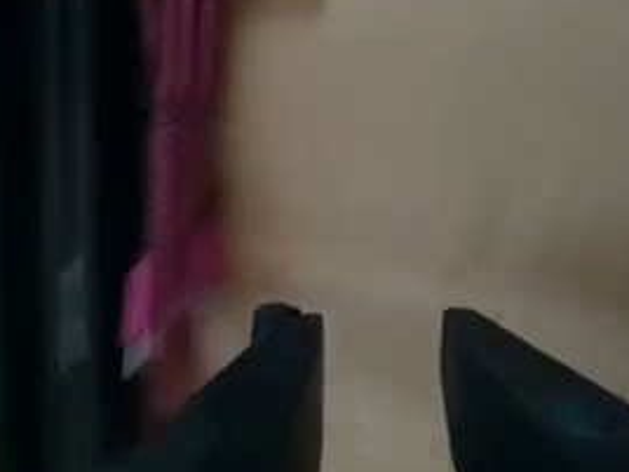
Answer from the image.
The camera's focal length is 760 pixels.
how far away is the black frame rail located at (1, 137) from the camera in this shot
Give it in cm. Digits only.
21.5
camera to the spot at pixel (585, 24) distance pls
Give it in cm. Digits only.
11.5
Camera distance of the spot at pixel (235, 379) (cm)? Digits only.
8.0
